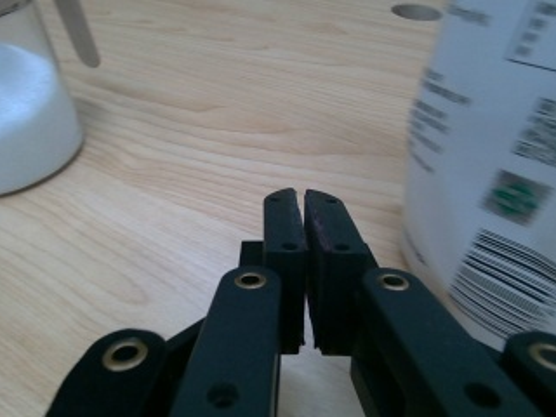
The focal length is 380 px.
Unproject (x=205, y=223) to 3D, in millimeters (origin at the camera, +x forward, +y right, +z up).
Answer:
(167, -32, -7)

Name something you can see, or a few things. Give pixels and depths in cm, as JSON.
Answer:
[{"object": "pouch", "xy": [527, 164], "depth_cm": 9.5}]

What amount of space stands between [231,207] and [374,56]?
196 millimetres

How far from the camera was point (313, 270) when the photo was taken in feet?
0.280

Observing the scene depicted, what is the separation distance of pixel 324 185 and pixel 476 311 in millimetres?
91

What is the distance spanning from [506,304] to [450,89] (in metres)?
0.064

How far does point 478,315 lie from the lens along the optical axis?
0.119 meters

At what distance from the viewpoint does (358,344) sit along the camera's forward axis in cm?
7.5

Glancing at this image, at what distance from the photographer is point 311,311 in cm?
8.4

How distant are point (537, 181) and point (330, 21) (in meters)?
0.301

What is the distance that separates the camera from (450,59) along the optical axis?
100 millimetres

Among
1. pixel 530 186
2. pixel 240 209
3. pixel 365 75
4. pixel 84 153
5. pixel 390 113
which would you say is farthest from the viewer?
pixel 365 75

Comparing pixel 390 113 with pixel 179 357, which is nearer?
pixel 179 357

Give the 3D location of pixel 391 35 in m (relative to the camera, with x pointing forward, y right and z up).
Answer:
(0.329, 0.099, 0.150)

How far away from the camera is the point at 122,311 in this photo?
13.5 cm

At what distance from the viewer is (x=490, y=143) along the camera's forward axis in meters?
0.098

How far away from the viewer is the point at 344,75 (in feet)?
0.893

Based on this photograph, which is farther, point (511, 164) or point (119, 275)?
point (119, 275)
